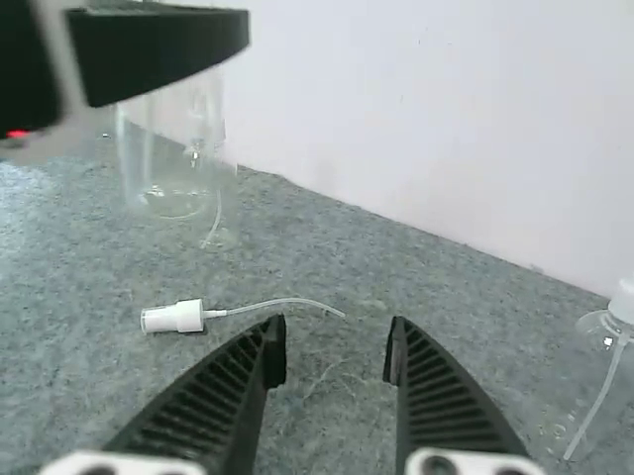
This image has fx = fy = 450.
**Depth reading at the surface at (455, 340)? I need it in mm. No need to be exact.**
312 mm

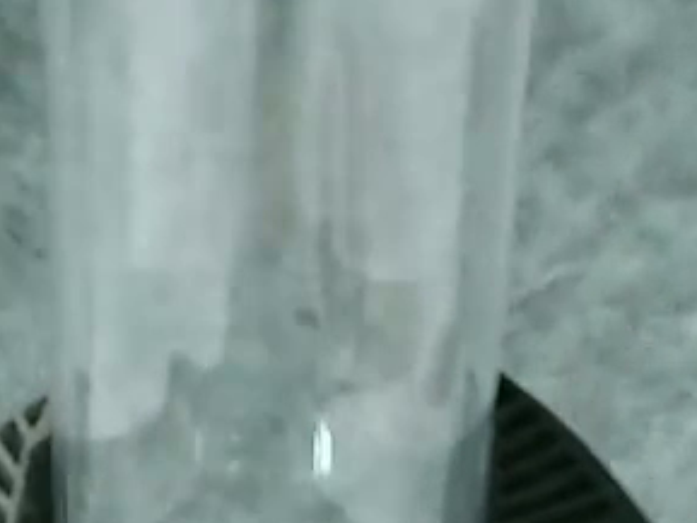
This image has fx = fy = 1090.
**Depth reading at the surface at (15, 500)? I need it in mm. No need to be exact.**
113 mm

